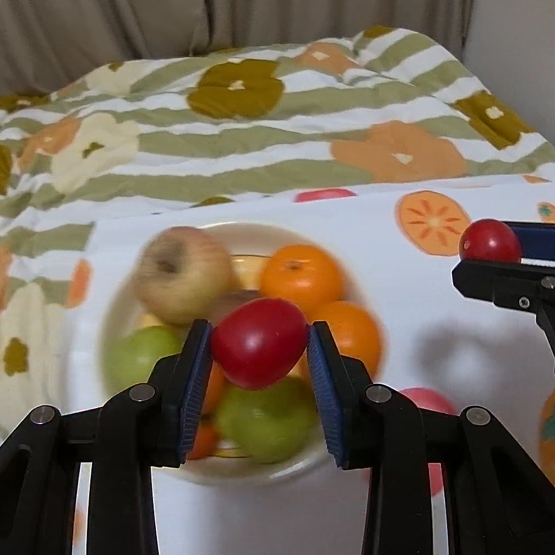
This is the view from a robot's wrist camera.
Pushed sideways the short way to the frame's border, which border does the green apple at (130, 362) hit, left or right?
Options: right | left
left
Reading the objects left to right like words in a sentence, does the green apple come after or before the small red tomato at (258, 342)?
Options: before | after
before
